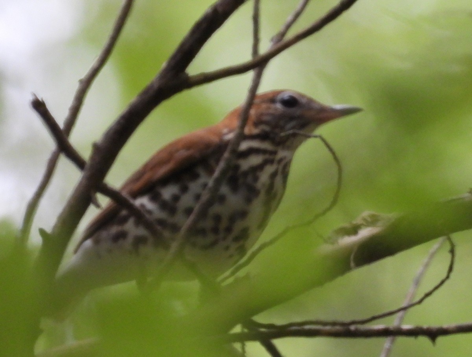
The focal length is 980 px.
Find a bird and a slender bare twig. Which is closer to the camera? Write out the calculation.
Bird: at (184, 188), depth: about 54.5 cm
Slender bare twig: at (374, 316), depth: about 43.7 cm
Depths: 43.7 < 54.5
Closer: slender bare twig
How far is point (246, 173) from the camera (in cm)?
54.6
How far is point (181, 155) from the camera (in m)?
0.55
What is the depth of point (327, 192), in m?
0.36
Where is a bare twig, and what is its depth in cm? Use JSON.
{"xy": [211, 184], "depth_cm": 42.8}
